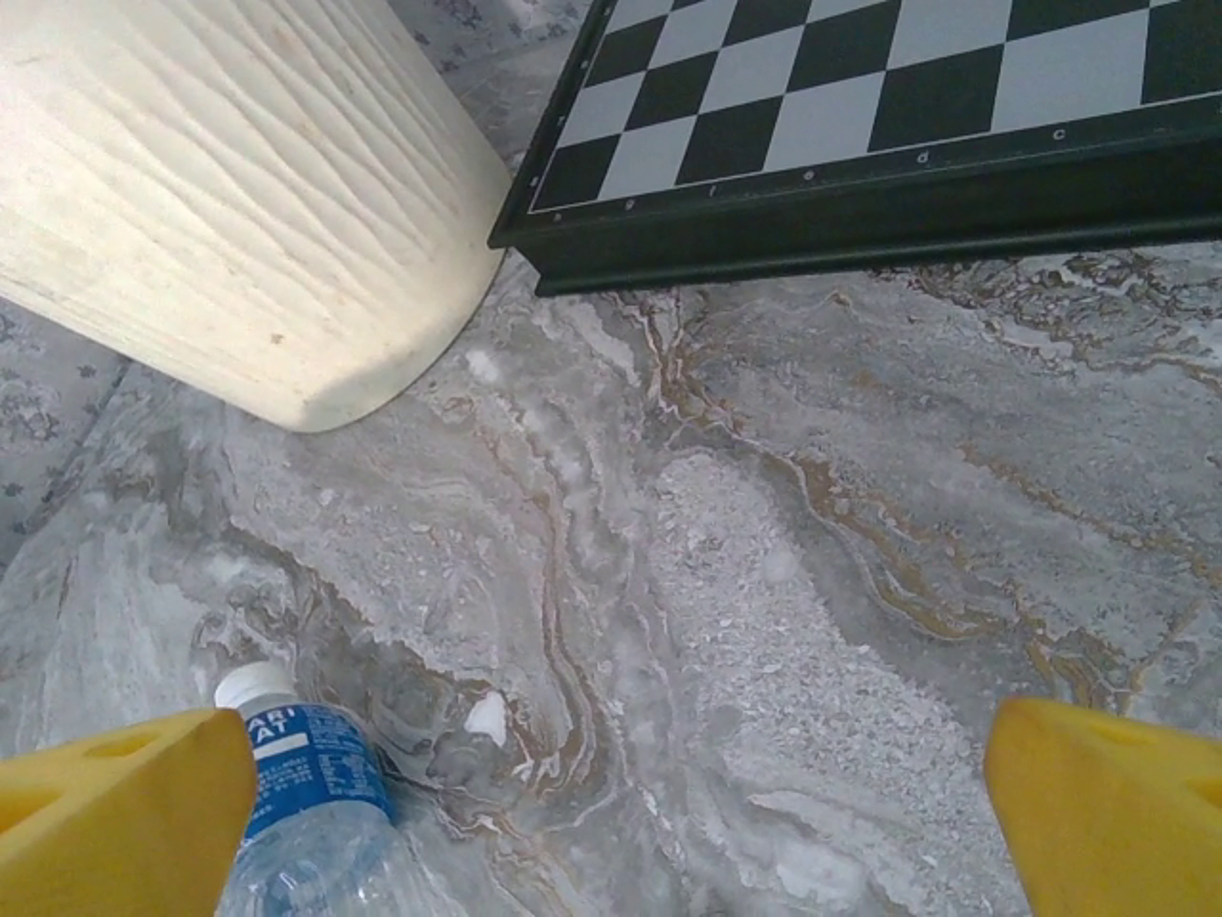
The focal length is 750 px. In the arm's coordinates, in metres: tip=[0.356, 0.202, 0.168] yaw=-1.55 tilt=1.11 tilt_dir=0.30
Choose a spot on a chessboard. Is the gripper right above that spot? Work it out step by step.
Chessboard: at (722, 138)
Going straight down, the gripper lands at: (898, 851)
Offset right in the image: about 0.000 m
Offset up in the image: about 0.255 m
Image right, in the arm's axes = (cos(yaw), sin(yaw)) = (cos(-1.55), sin(-1.55)) = (0.021, -1.000)
Image up, in the arm's axes = (-sin(yaw), cos(yaw)) = (1.000, 0.021)
Move = offset right * image right + offset up * image up = 0.000 * (0.021, -1.000) + 0.255 * (1.000, 0.021) = (0.255, 0.005) m
Goal = tip + move = (0.356, 0.202) + (0.255, 0.005) = (0.611, 0.207) m
Length of the move = sqrt(0.255^2 + 0.005^2) = 0.255 m
Lined up (within 0.02 m)? 0.255 >= 0.02, so no
